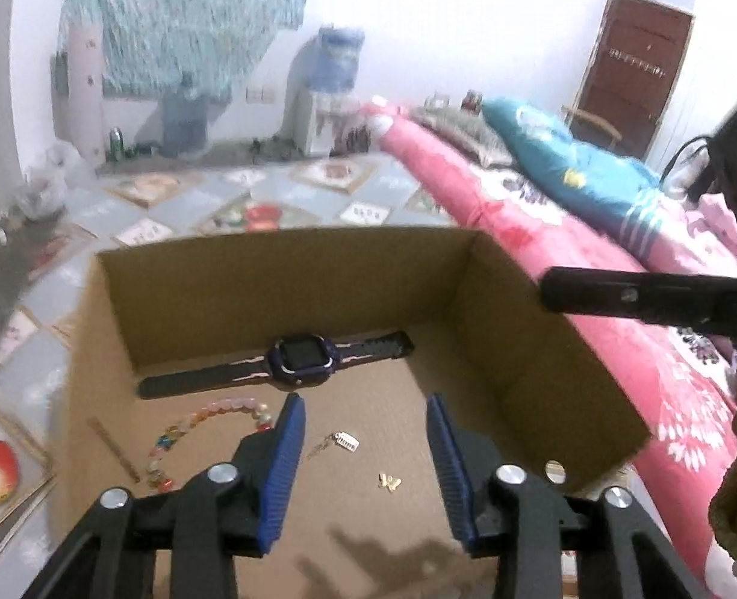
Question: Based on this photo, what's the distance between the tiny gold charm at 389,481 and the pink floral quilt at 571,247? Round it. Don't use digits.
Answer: Forty-eight centimetres.

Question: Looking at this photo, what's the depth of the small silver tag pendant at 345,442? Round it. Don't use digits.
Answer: Twenty-five centimetres.

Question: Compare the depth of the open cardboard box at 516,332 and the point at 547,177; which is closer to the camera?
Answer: The open cardboard box at 516,332.

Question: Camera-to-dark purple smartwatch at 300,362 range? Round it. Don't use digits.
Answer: Twenty-eight centimetres.

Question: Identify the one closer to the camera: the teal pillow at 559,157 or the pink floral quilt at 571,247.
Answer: The pink floral quilt.

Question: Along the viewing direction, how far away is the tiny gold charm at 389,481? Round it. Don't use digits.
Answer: Twenty-four centimetres.

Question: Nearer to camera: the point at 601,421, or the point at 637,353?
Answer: The point at 601,421.

